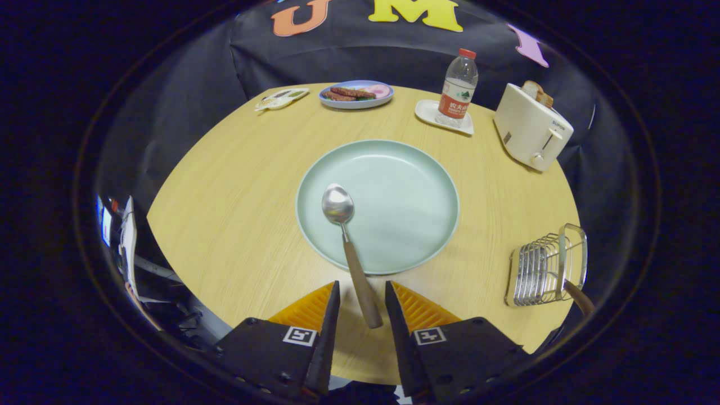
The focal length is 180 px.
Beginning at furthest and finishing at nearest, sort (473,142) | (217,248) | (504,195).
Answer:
(473,142) > (504,195) > (217,248)

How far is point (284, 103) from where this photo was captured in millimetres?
421

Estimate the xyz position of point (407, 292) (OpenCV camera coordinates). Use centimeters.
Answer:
(3.2, 7.7, 12.2)

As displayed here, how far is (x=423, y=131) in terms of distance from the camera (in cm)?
33.7

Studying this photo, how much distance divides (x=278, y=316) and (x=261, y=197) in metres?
0.228

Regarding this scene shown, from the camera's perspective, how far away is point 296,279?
0.183 meters

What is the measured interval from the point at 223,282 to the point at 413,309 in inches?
9.76

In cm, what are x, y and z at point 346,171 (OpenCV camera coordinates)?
(-2.8, -5.9, 26.7)

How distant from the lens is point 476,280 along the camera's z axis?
17.2cm

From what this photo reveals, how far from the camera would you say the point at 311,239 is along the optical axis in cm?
19.7

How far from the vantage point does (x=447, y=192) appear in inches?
9.11

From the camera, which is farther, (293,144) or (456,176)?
(293,144)

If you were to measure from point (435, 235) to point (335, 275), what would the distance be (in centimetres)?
12.9

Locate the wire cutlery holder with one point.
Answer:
[543, 267]

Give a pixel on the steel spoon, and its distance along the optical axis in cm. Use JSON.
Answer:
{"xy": [350, 247], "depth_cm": 18.7}

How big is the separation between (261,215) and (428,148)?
1.028 ft

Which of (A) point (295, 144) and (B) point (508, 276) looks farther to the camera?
(A) point (295, 144)

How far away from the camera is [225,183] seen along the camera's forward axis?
28.2 centimetres

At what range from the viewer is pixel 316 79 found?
61.8cm
